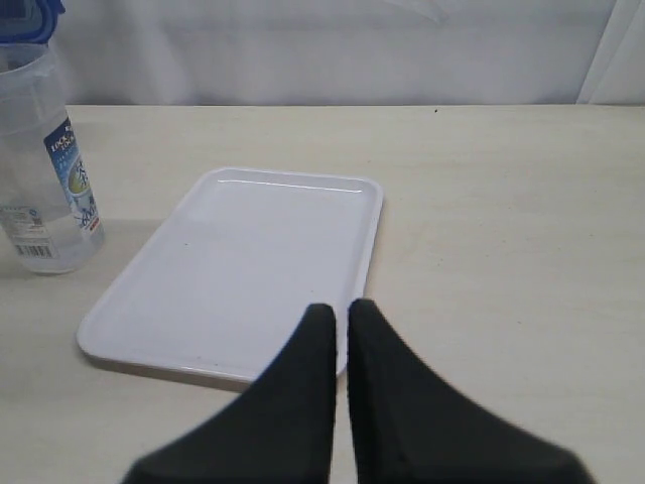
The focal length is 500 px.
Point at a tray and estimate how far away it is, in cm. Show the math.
Pixel: (242, 272)
Edges: (135, 256), (363, 294)
Size in the image = √((363 − 135)² + (294 − 256)²) = 231 px
Real size ≈ 20.0 cm
Depth = focal length × real size / size in the image = 500 × 20.0 / 231 = 43.3 cm
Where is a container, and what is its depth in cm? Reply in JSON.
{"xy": [45, 172], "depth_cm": 38.3}
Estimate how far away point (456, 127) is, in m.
0.644
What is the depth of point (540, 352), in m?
0.343
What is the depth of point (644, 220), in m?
0.467
